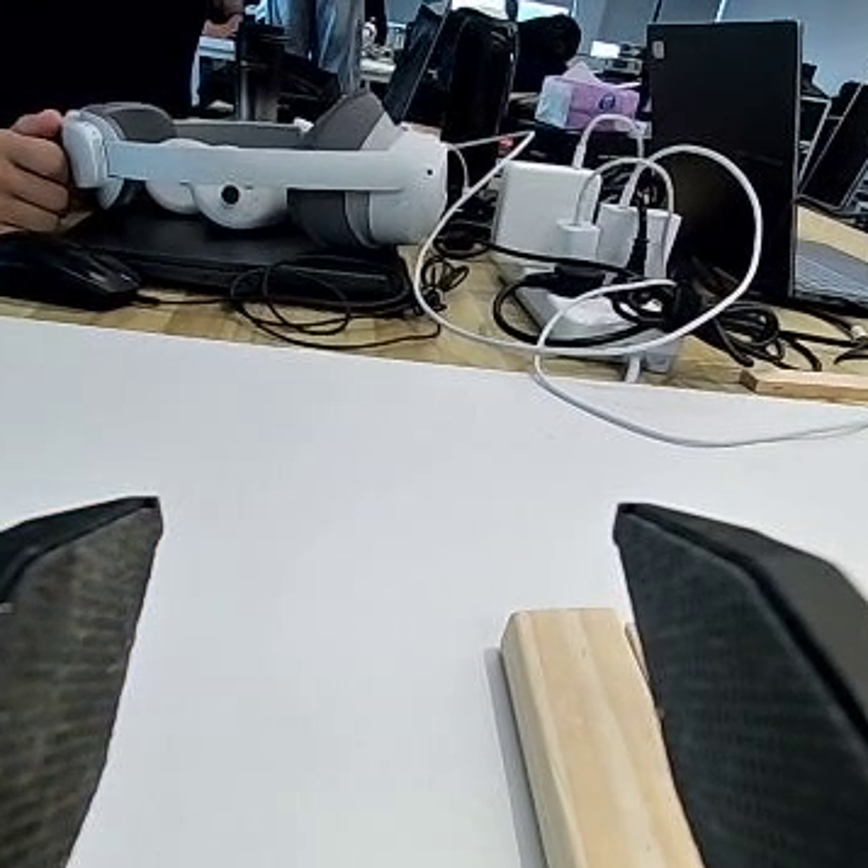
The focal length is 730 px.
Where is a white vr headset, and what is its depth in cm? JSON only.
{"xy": [358, 178], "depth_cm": 53.8}
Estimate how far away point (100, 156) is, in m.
0.551
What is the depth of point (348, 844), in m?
0.189
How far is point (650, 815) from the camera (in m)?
0.184
